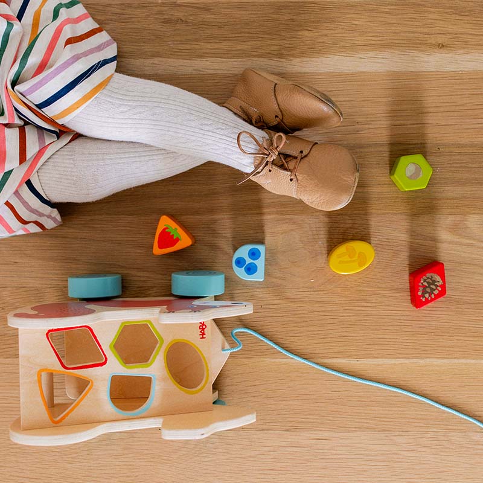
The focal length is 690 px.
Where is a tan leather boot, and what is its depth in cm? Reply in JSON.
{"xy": [304, 170], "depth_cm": 65.8}
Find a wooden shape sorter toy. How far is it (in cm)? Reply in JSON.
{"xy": [122, 369], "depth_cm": 63.3}
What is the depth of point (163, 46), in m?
0.71
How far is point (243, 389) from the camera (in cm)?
72.5
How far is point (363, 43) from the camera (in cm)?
71.5
